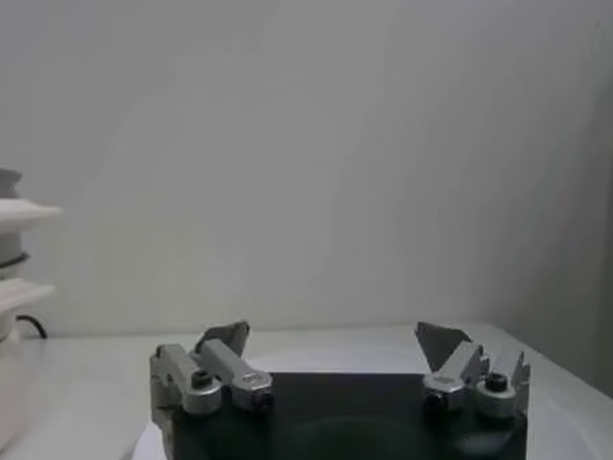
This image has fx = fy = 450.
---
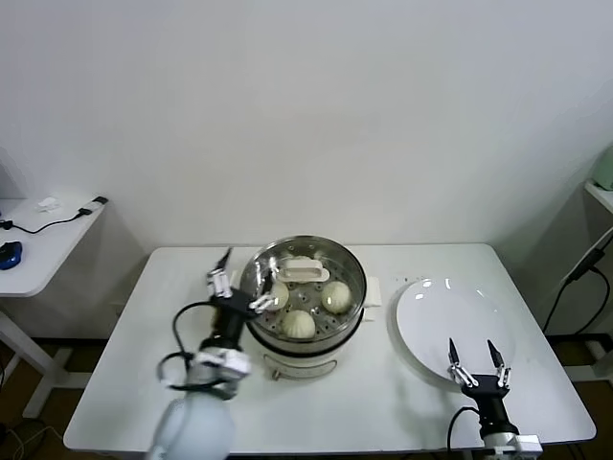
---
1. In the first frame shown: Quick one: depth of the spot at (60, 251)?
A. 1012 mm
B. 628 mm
B
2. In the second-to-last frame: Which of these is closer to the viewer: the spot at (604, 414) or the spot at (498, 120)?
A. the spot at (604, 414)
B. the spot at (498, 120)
A
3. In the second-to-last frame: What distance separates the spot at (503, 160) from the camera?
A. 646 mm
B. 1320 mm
A
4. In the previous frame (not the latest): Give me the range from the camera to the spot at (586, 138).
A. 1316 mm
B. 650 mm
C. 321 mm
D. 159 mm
B
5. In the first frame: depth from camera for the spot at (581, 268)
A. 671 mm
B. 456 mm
A
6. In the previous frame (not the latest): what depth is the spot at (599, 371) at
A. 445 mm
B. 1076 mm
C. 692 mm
C
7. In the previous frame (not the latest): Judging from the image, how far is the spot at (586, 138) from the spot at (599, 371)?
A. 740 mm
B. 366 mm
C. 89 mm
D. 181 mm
B
